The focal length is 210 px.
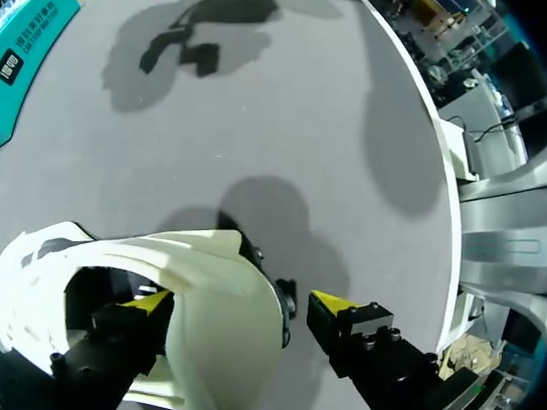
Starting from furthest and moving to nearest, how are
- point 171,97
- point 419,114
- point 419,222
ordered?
1. point 419,114
2. point 419,222
3. point 171,97

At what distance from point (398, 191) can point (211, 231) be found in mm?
180

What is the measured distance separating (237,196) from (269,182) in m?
0.027

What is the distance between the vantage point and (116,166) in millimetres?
145

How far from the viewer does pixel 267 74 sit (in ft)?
0.589

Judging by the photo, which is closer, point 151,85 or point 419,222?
point 151,85

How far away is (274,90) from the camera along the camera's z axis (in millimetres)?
178

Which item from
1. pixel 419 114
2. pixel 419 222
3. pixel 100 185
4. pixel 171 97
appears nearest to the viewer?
pixel 100 185

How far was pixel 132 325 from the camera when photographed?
54 mm

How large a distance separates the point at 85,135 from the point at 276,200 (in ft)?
0.650

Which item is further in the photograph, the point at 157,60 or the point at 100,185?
the point at 157,60

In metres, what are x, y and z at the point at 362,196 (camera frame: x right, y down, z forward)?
(0.080, -0.008, 0.180)

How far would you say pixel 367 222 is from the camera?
0.584 ft

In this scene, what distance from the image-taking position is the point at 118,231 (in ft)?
0.456

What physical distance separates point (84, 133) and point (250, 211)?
0.613 feet

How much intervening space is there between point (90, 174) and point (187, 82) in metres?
0.124

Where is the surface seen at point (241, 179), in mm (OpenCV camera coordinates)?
(-24, -20, 162)

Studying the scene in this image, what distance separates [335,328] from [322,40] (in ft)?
0.940

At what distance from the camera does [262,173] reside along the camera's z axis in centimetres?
16.6

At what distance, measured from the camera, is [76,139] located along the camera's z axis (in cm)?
13.8

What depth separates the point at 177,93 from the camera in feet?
0.531

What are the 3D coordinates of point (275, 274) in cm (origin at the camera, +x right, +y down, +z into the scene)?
(0.2, 5.4, 15.8)
